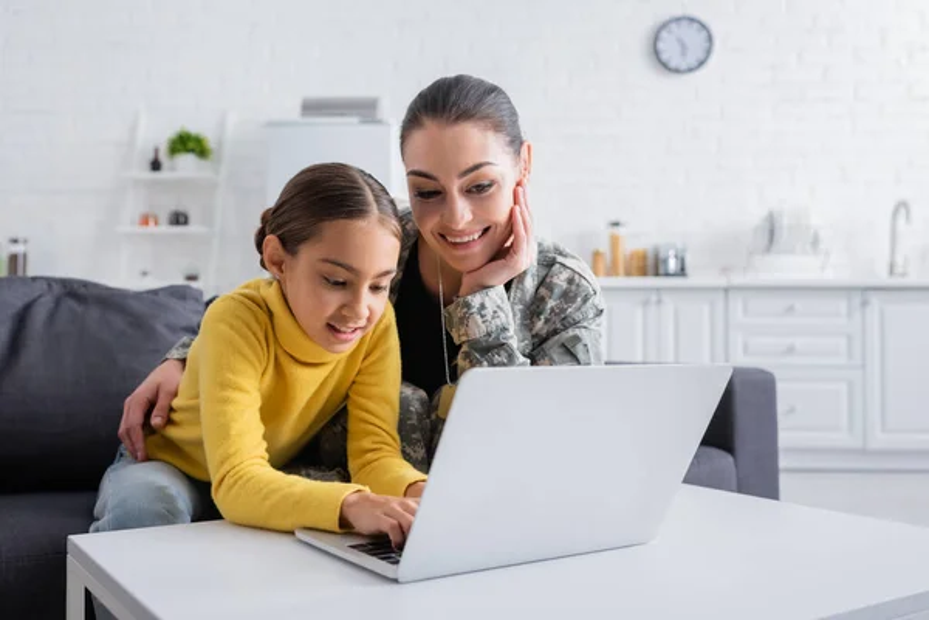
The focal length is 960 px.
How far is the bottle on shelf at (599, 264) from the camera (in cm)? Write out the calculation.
Endpoints: (599, 248), (599, 276)
Physical span ~ 13.8 cm
Span in pixels = 276 - 248 = 28 px
Depth = focal length * physical span / span in pixels = 960 * 13.8 / 28 = 473.1 cm
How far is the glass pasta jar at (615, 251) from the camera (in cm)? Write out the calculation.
Endpoints: (615, 220), (617, 276)
Physical span ~ 28.0 cm
Span in pixels = sqrt((617 - 615)**2 + (276 - 220)**2) = 56 px
Depth = focal length * physical span / span in pixels = 960 * 28.0 / 56 = 480.0 cm
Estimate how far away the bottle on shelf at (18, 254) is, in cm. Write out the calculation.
Endpoints: (17, 237), (16, 276)
Physical span ~ 19.5 cm
Span in pixels = sqrt((17 - 16)**2 + (276 - 237)**2) = 39 px
Depth = focal length * physical span / span in pixels = 960 * 19.5 / 39 = 480.0 cm
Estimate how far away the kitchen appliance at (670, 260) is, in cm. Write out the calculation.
Endpoints: (670, 243), (670, 276)
Physical span ~ 16.4 cm
Span in pixels = 276 - 243 = 33 px
Depth = focal length * physical span / span in pixels = 960 * 16.4 / 33 = 477.1 cm
